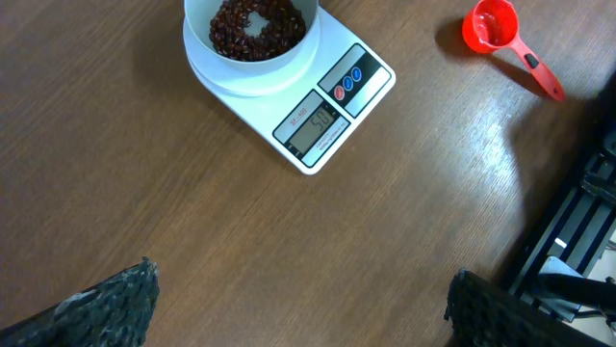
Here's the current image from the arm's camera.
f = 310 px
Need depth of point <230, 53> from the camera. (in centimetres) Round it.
The camera is 31 cm from point <230, 53>.
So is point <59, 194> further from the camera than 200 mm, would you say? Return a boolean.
True
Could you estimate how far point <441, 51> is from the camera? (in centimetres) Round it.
Point <441, 51> sits about 37 cm away.
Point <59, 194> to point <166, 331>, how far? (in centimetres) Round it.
Approximately 18 cm.
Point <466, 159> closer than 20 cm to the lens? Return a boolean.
False
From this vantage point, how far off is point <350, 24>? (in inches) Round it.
Point <350, 24> sits about 15 in away.
